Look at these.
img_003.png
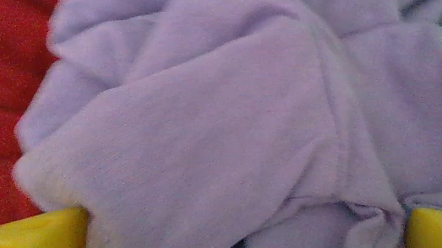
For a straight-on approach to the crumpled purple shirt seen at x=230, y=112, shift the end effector 6 mm to the left and 32 mm up.
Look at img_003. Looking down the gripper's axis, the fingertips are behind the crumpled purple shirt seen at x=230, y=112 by 8 mm.
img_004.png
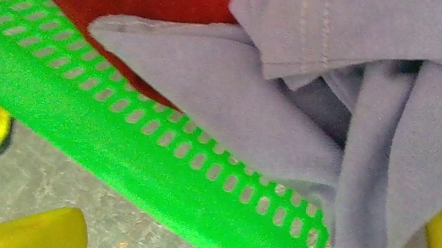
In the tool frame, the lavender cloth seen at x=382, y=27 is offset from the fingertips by 36 mm to the right, 51 mm up and 23 mm forward.
